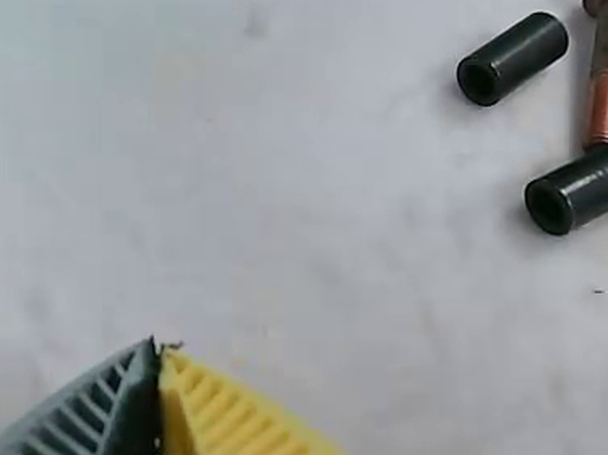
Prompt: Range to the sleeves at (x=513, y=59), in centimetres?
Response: 22.7 cm

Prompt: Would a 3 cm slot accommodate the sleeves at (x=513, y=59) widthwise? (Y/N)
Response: Y

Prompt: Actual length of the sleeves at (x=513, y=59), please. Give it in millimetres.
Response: 37 mm

